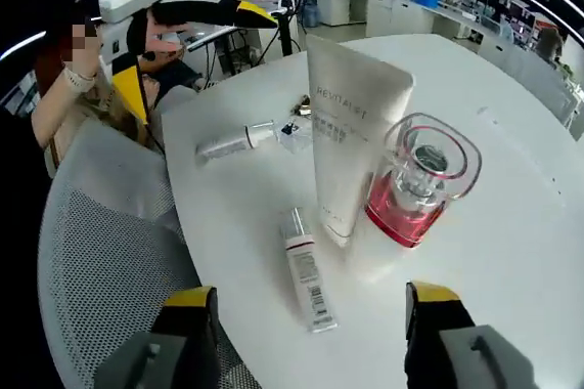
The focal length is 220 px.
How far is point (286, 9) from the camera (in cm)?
39.4
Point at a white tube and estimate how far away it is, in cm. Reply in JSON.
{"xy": [348, 131], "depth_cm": 10.2}
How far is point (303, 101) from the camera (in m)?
0.357
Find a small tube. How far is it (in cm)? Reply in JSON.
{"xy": [233, 141], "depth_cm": 28.0}
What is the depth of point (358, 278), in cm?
20.0
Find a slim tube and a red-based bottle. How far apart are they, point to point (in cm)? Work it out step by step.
Slim tube: pixel (307, 272), depth ≈ 17.9 cm
Red-based bottle: pixel (417, 187), depth ≈ 7.9 cm
Difference in the image plane ≈ 8.6 cm
Depth difference = 17.9 - 7.9 = 10.0 cm
Straight-line distance = √(difference in the image plane² + depth difference²) = √(8.6² + 10.0²) = 13.2 cm
